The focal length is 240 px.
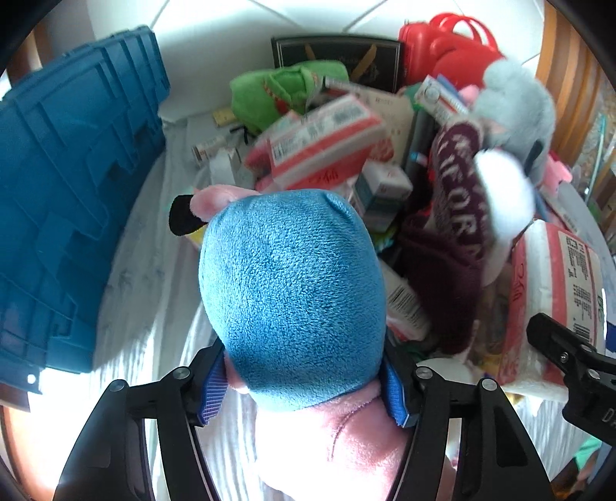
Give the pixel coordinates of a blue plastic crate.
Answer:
[69, 200]

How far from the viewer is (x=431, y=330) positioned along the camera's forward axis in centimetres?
14.2

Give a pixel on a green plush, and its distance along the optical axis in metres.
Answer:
[277,92], 0.317 metres

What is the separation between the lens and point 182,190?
1.079ft

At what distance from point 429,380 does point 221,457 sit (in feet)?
0.662

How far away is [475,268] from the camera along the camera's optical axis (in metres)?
0.116

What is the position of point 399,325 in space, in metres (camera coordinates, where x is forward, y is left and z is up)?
(0.150, -0.065, -0.043)

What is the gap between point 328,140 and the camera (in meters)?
0.193

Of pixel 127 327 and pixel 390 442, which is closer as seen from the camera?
pixel 390 442

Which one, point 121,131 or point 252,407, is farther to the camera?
point 121,131

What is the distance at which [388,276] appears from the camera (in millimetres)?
158

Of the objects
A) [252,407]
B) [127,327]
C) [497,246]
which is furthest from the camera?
[127,327]

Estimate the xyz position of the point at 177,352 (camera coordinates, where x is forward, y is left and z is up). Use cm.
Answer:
(20.5, 12.9, -9.1)

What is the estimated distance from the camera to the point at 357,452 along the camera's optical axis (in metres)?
0.062

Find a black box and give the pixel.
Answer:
[339,58]

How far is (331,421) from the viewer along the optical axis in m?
0.072

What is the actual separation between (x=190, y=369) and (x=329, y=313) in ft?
0.182

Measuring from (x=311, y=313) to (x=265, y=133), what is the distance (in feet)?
1.025

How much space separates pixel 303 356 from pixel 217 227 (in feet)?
0.193

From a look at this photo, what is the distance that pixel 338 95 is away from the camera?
26.9 cm
